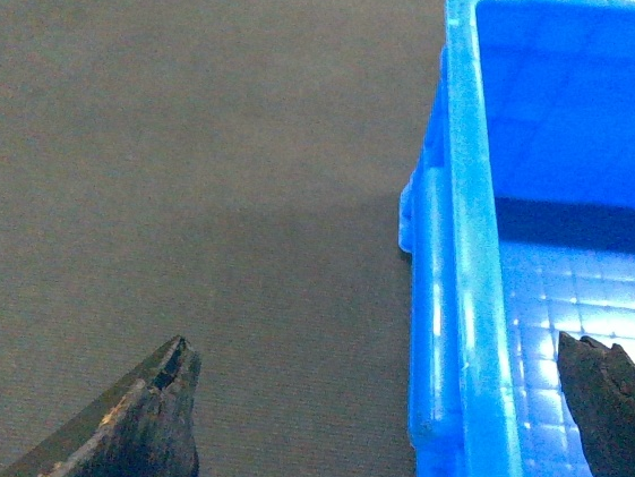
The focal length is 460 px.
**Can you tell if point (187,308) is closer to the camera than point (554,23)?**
Nope

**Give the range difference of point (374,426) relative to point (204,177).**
I'd say -112 mm.

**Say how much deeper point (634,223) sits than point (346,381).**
About 55 mm further away.

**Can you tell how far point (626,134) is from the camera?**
282 mm from the camera.

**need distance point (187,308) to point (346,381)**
~118 mm

